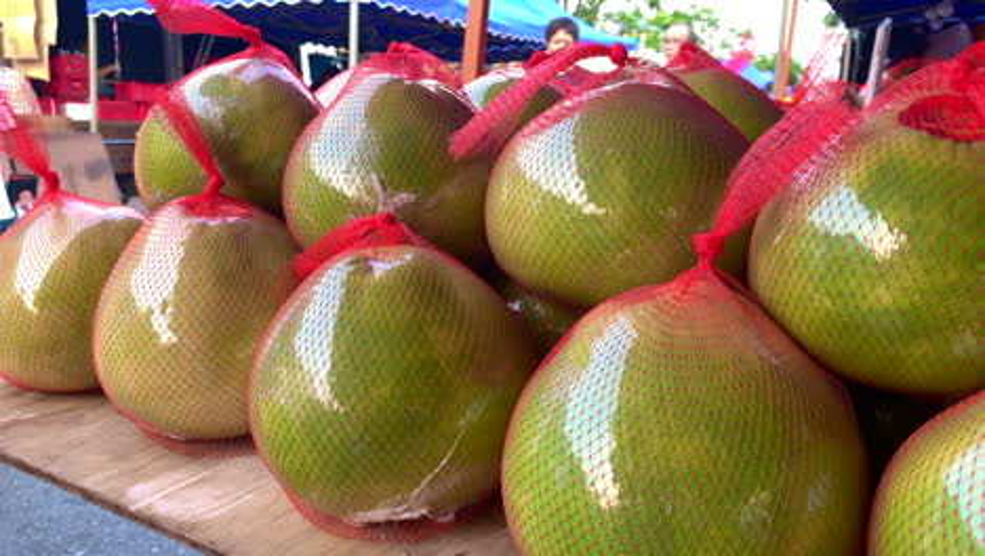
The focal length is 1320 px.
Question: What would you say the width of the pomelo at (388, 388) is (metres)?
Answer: 0.158

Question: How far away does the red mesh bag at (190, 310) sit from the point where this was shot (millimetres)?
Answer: 877

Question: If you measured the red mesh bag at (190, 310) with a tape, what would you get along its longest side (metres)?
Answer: 0.230

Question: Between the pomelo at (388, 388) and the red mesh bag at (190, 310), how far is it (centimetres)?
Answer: 17.8

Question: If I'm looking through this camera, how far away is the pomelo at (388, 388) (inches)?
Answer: 30.5

